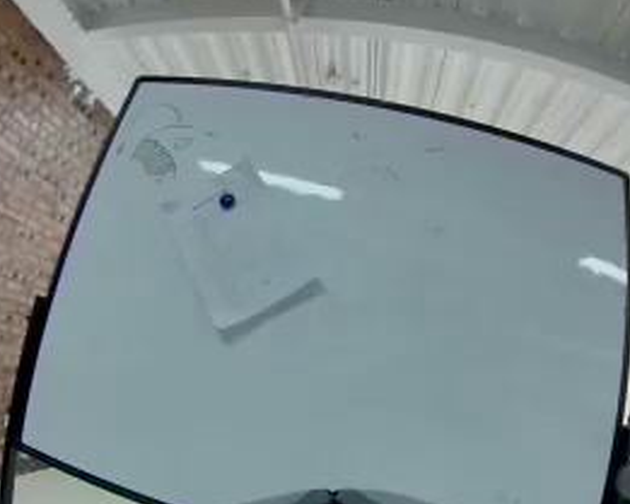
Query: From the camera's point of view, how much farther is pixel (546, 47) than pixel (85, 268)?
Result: Roughly 791 mm farther from the camera.
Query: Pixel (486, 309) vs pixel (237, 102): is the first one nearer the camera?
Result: yes
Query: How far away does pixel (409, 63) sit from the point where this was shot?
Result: Looks like 1990 mm.
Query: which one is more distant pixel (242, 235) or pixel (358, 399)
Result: I'd go with pixel (242, 235).
